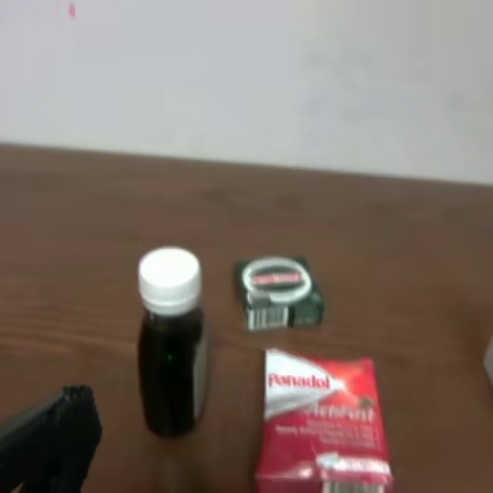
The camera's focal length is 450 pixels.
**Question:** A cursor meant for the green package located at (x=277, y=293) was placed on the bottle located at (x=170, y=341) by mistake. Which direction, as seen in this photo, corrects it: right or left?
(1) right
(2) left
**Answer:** (1)

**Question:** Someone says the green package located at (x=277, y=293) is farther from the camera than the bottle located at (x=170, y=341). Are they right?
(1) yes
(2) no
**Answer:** (1)

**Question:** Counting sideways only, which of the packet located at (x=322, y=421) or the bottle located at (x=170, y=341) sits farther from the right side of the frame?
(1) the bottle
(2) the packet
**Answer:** (1)

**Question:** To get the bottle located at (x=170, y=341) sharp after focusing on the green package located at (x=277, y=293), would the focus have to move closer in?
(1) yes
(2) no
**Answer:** (1)

